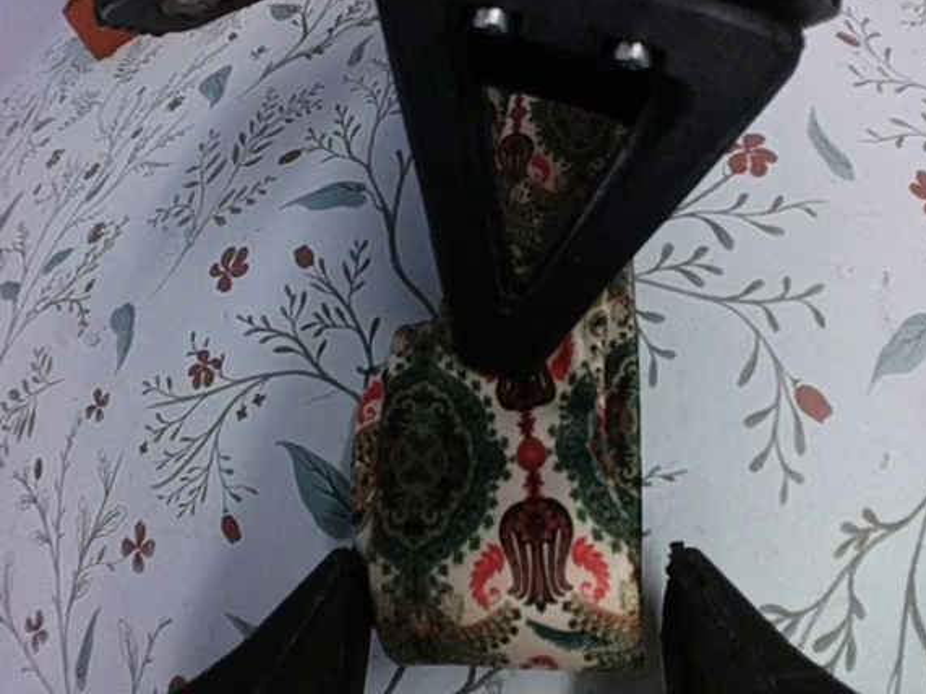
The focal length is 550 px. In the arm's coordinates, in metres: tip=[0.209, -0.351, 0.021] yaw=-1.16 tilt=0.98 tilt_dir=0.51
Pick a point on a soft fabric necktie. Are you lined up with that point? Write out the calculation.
Soft fabric necktie: pixel (498, 484)
Going straight down, the gripper lands at: (515, 576)
Gap right in the picture ≈ -0.001 m
Gap up in the picture ≈ 0.015 m
Picture right, in the arm's axes = (cos(yaw), sin(yaw)) = (cos(-1.16), sin(-1.16)) = (0.399, -0.917)
Picture up, in the arm's axes = (-sin(yaw), cos(yaw)) = (0.917, 0.399)
Move = gap right × picture right + gap up × picture up = -0.001 × (0.399, -0.917) + 0.015 × (0.917, 0.399) = (0.013, 0.007) m
Target = tip + move = (0.209, -0.351) + (0.013, 0.007) = (0.222, -0.344) m
Length of the move = √(0.013² + 0.007²) = 0.015 m
Lined up (within 0.02 m)? 0.015 < 0.02, so yes
